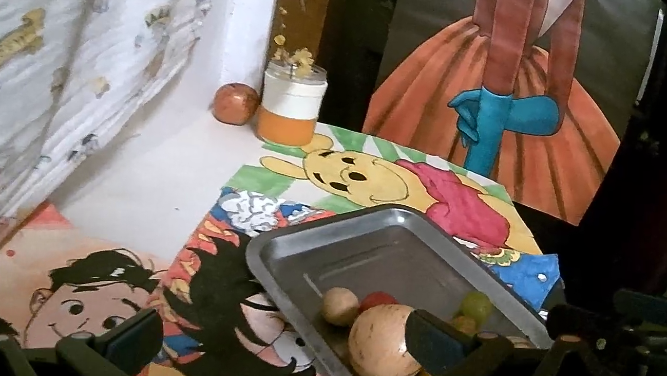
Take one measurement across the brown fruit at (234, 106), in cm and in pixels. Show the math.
Physical span ≈ 6.0 cm
Endpoints: (232, 124), (239, 83)
Span in pixels = √((239 - 232)² + (124 - 83)²) = 42 px
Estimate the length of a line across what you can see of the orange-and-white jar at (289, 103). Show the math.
Physical span ≈ 7.7 cm
Endpoints: (262, 99), (319, 109)
Span in pixels = √((319 - 262)² + (109 - 99)²) = 58 px
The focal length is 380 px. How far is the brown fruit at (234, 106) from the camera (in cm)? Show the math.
Distance from the camera = focal length · physical span / span in pixels = 380 · 6.0 / 42 = 54.3 cm
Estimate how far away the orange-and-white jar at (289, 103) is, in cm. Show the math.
Distance from the camera = focal length · physical span / span in pixels = 380 · 7.7 / 58 = 50.4 cm
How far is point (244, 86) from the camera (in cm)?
53.1
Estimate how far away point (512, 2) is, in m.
0.558
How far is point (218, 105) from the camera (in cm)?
52.7
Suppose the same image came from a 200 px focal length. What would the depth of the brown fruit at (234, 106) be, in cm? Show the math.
Distance from the camera = focal length · physical span / span in pixels = 200 · 6.0 / 42 = 28.6 cm
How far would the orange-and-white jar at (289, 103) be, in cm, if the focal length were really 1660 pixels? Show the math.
Distance from the camera = focal length · physical span / span in pixels = 1660 · 7.7 / 58 = 220.4 cm
